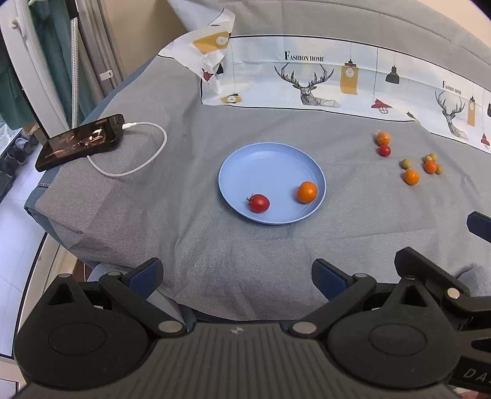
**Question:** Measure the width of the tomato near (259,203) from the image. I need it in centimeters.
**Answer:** It's about 3.7 cm across.

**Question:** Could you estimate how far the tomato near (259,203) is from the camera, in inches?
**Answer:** Around 14.9 in.

